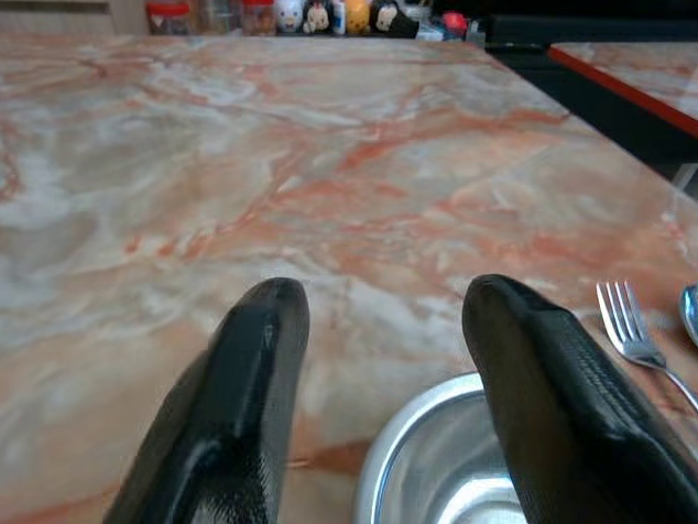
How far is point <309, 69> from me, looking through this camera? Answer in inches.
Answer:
23.9 inches
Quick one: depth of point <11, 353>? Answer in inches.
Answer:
8.8 inches
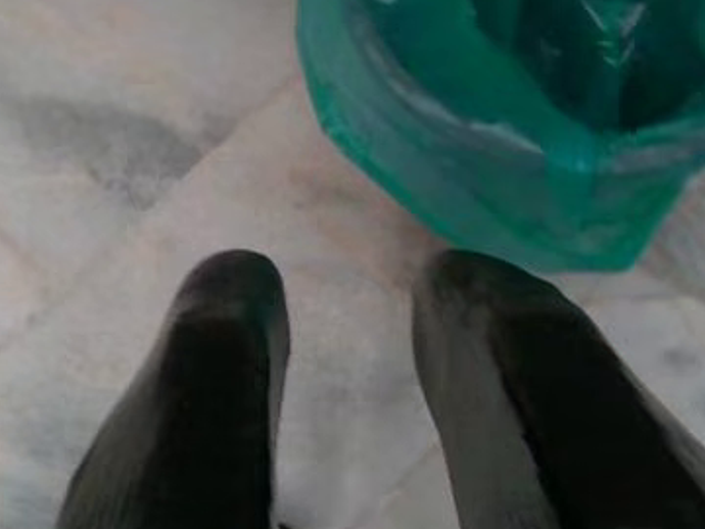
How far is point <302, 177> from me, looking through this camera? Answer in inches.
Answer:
27.3 inches
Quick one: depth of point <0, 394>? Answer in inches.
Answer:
25.6 inches
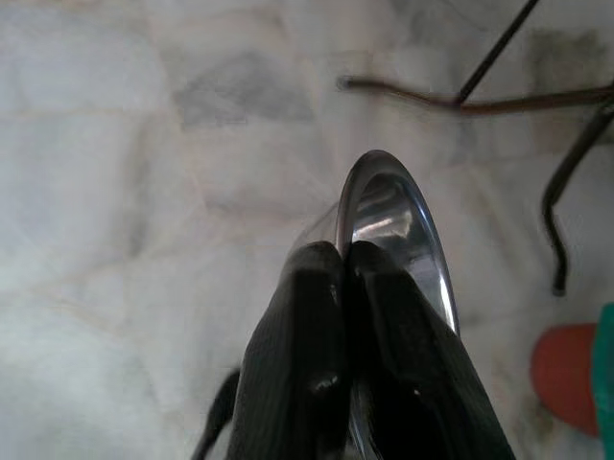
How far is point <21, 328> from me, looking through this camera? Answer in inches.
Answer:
22.6 inches
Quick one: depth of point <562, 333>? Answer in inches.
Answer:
31.0 inches
